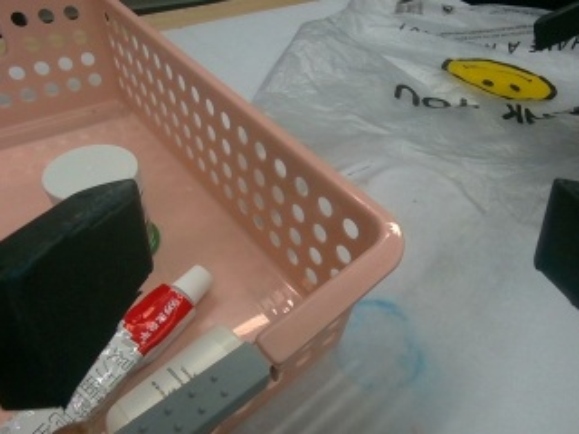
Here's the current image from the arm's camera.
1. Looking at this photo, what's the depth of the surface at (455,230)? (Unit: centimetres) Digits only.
24.7
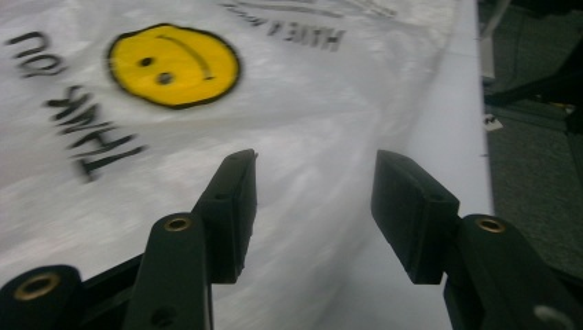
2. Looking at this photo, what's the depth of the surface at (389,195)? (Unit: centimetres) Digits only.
9.0
